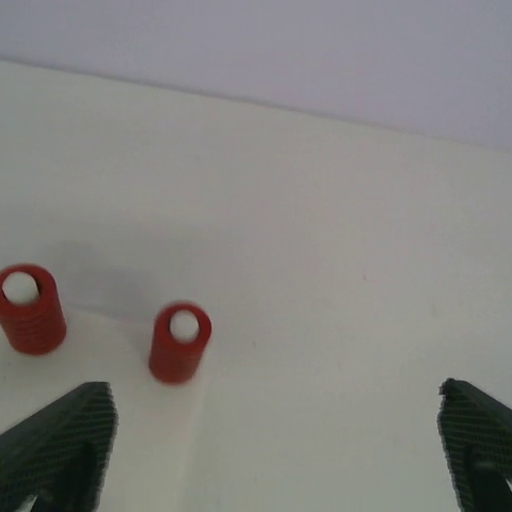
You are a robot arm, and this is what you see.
- How far forward of the tool tip is the large red spring at (34, 325), along the tool axis, in mm?
- Around 104 millimeters to go.
- Gripper needs to go left or right to reach the large red spring at (34, 325)?
- The answer is left.
